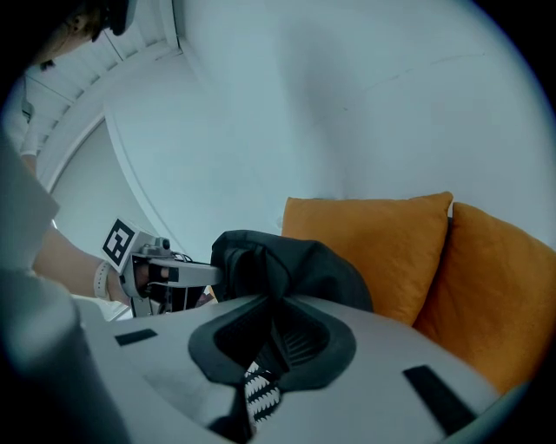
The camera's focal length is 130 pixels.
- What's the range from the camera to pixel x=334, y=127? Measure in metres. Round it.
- 0.31 metres
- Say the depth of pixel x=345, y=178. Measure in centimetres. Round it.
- 38 centimetres
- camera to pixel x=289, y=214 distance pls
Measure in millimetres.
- 469 millimetres
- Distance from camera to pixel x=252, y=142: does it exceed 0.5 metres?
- yes
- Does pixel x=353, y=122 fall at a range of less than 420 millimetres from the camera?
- yes
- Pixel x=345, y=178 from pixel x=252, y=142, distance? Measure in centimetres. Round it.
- 66 centimetres
